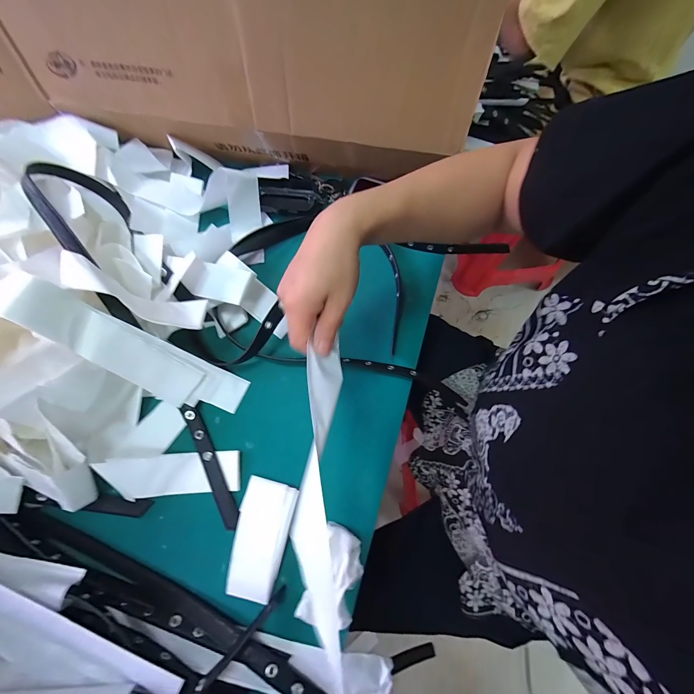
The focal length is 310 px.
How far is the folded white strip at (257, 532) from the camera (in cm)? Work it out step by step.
Edge pixels: (274, 481), (244, 599)
Physical size ~ 13.5 cm
Apparent size = sqrt((274 - 244)**2 + (599 - 481)**2) = 122 px
Distance = focal length * physical size / apparent size = 310 * 13.5 / 122 = 34.3 cm
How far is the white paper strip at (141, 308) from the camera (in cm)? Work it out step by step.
Edge pixels: (59, 268), (203, 320)
Physical size ~ 17.2 cm
Apparent size = sqrt((203 - 59)**2 + (320 - 268)**2) = 153 px
Distance = focal length * physical size / apparent size = 310 * 17.2 / 153 = 34.8 cm
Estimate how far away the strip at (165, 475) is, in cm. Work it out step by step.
Edge pixels: (92, 469), (240, 457)
Physical size ~ 17.2 cm
Apparent size = sqrt((240 - 92)**2 + (469 - 457)**2) = 148 px
Distance = focal length * physical size / apparent size = 310 * 17.2 / 148 = 36.0 cm
